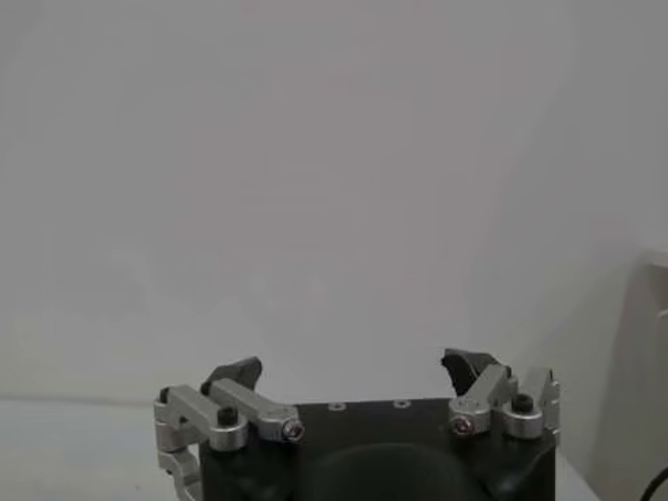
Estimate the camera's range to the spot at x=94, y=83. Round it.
about 51 cm

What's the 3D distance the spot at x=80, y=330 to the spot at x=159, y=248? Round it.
about 15 cm

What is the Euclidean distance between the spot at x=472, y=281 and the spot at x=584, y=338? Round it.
about 15 cm

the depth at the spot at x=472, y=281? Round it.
about 53 cm

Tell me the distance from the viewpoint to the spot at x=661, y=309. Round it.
about 49 cm

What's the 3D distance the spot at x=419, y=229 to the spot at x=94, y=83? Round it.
about 41 cm

